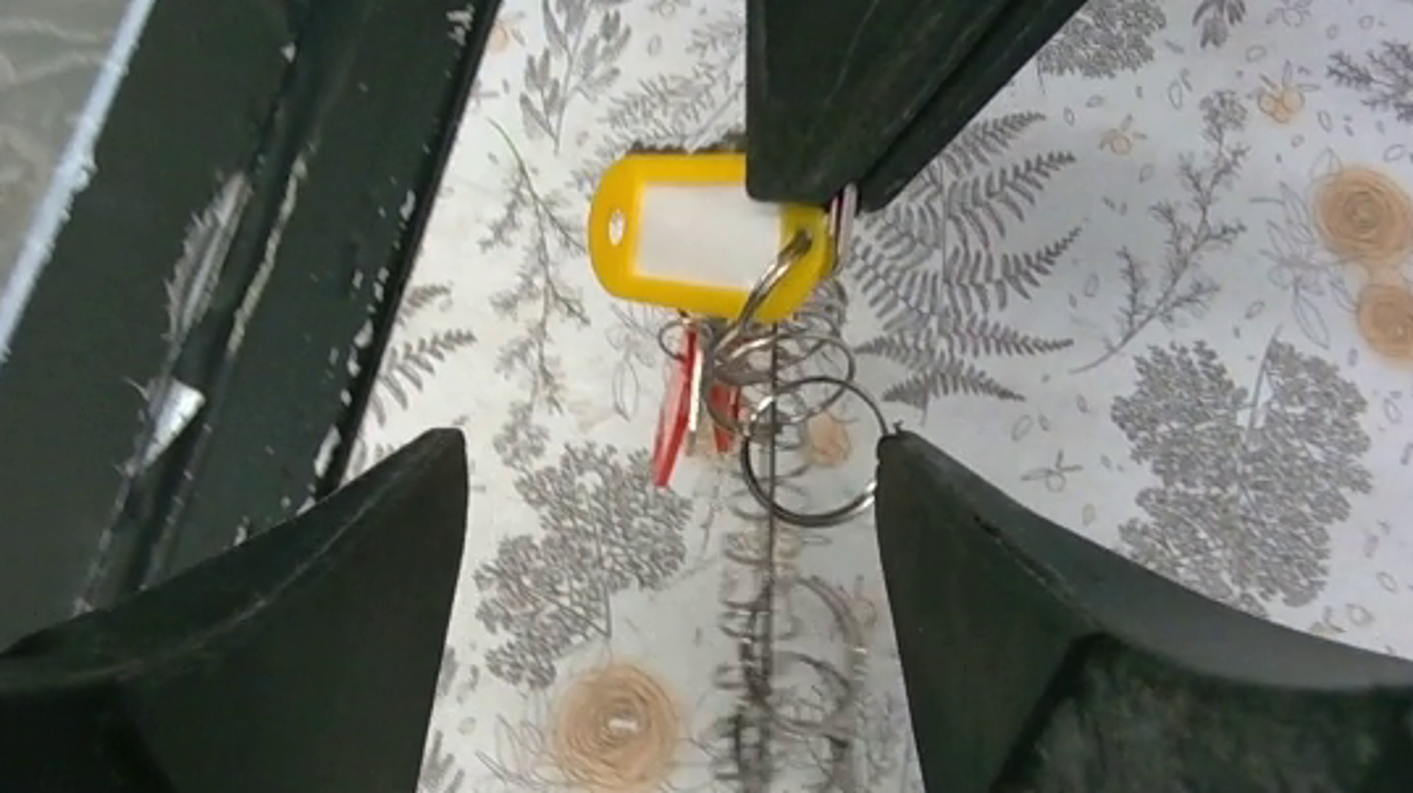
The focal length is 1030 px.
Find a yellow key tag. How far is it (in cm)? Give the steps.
Position in the image: (678, 237)
Edge pixels: (707, 315), (719, 152)
Span in the image = sqrt((719 - 707)^2 + (315 - 152)^2) = 163 px
Physical span ≈ 2.2 cm
Distance = focal length * physical span / span in the image = 1030 * 2.2 / 163 = 13.9 cm
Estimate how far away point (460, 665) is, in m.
0.33
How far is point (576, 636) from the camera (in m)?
0.33
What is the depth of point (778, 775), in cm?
32.2
